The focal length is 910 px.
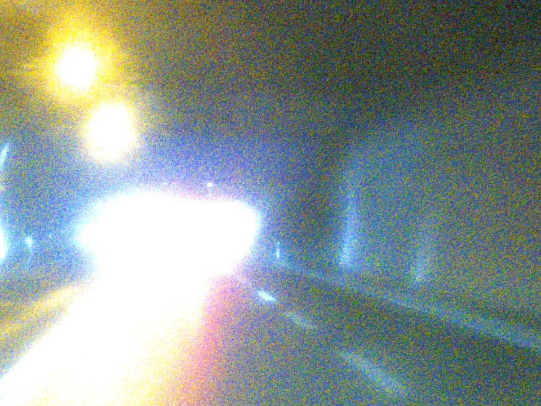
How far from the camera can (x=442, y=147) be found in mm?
23365

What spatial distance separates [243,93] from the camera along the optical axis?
77.5 ft

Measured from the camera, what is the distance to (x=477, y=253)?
2106 cm

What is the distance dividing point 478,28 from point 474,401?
8612mm

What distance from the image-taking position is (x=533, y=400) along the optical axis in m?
8.76

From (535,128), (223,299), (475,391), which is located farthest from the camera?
(223,299)

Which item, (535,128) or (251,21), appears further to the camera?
(535,128)

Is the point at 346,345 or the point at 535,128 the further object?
the point at 535,128

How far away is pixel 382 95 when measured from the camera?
22793 mm

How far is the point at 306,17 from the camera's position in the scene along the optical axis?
15.2 metres

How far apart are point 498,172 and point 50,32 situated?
32.4 feet

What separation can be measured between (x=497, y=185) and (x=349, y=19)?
677 centimetres

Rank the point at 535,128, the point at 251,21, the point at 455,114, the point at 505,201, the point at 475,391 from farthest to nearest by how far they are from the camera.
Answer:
the point at 455,114
the point at 505,201
the point at 535,128
the point at 251,21
the point at 475,391

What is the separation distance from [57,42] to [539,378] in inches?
401

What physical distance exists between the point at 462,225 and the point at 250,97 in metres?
6.14

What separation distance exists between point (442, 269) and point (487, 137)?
445cm

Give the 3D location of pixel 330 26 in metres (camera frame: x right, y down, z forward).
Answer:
(0.99, -2.79, 15.33)

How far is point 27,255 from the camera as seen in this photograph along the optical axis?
53.8 meters

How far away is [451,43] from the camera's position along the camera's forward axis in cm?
1661

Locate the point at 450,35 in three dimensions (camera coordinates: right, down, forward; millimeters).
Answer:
(3064, -2723, 15925)

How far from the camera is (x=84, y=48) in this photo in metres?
17.8

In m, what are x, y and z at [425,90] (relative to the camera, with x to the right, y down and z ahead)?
(3.69, -2.56, 22.19)

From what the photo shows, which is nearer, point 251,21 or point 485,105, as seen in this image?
point 251,21
